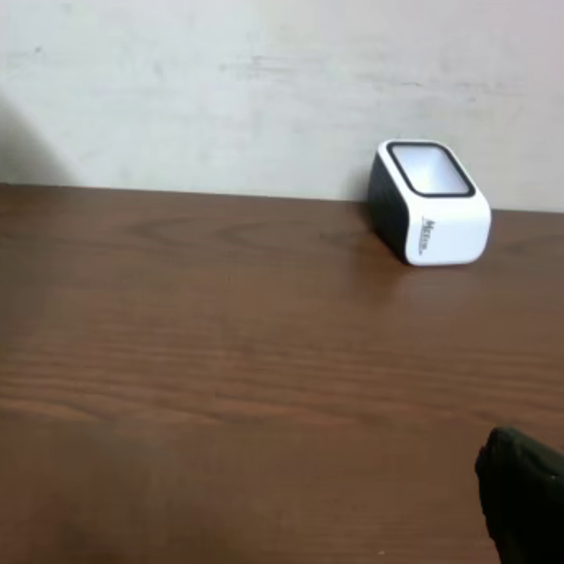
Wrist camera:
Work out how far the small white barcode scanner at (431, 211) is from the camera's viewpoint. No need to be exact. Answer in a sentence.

The camera is separated from the small white barcode scanner at (431, 211) by 48 centimetres.

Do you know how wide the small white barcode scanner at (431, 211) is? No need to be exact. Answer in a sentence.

A gripper closing on the small white barcode scanner at (431, 211) needs an opening of about 11 centimetres.

